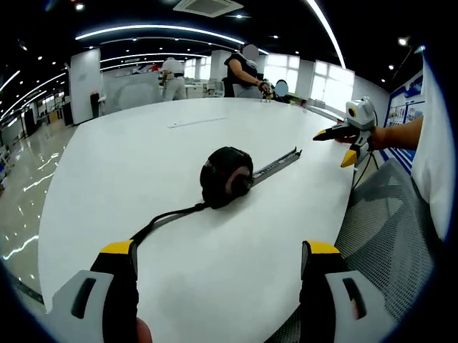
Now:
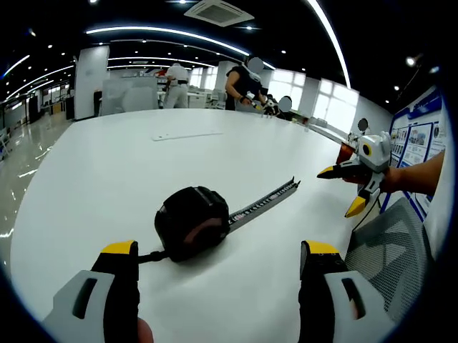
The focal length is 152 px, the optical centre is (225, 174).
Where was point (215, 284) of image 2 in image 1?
[248, 223]
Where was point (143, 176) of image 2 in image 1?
[170, 154]
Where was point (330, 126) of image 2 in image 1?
[329, 107]
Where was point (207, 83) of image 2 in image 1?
[202, 73]
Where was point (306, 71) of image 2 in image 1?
[300, 54]
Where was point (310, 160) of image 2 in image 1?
[309, 134]
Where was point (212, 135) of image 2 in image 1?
[220, 119]
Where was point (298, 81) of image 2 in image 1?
[293, 64]
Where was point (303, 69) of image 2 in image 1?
[297, 52]
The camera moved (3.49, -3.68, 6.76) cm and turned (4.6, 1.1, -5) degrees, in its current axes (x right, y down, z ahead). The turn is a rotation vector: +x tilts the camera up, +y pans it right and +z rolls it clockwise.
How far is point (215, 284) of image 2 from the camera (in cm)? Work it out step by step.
In image 1: (248, 223)
Lens distortion: too large to triangulate
Estimated depth ≈ 14.5 cm
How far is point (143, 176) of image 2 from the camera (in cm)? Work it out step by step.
In image 1: (170, 154)
Lens distortion: too large to triangulate
Estimated depth ≈ 29.3 cm
